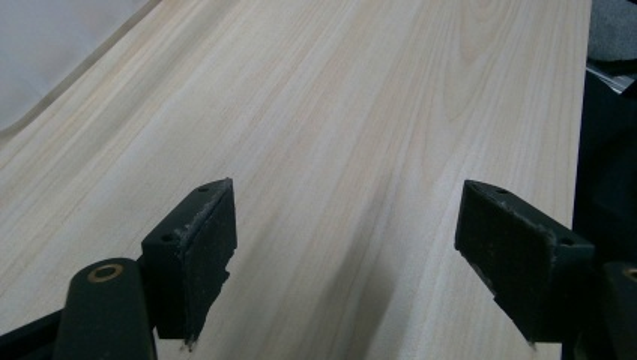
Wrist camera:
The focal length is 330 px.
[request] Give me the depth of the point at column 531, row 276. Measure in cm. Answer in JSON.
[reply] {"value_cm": 7.1}
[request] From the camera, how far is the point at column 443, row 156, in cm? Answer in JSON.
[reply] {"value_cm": 15.4}
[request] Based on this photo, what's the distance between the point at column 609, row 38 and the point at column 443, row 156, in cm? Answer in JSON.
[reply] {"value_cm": 170.6}
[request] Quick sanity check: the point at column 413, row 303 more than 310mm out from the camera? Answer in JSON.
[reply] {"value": false}
